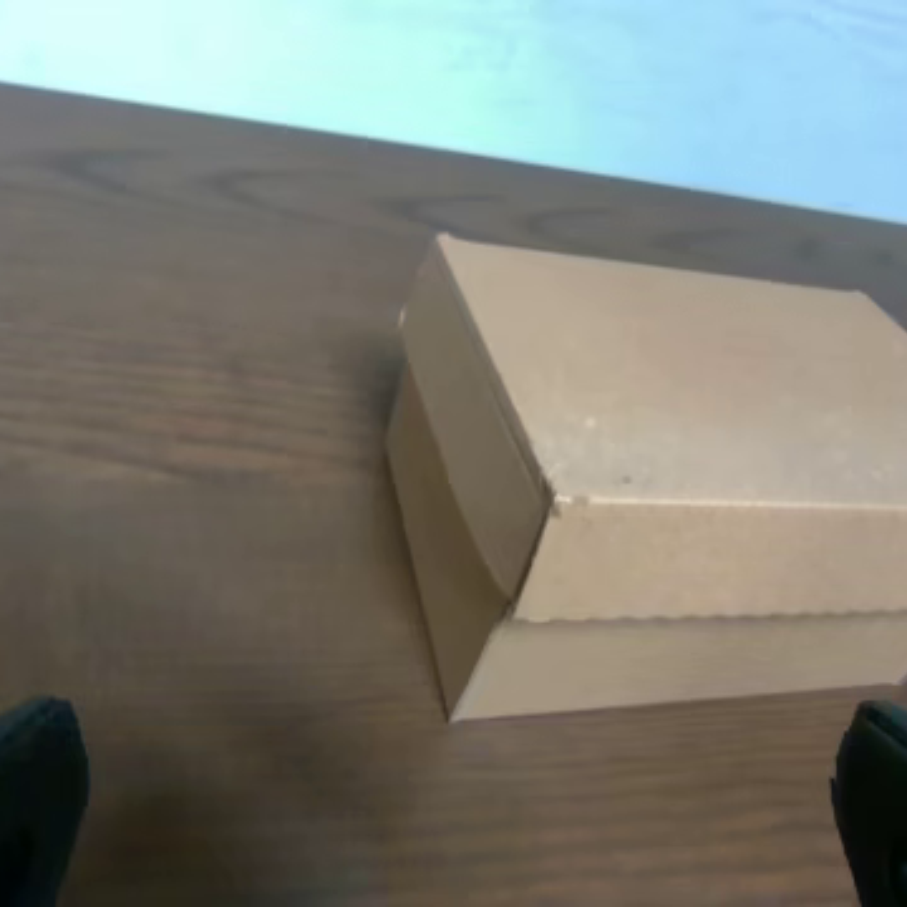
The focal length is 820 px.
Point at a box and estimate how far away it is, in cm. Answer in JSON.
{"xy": [726, 505], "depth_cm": 20.7}
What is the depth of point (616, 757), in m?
0.270
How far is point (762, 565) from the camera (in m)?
0.225
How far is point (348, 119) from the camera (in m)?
0.586
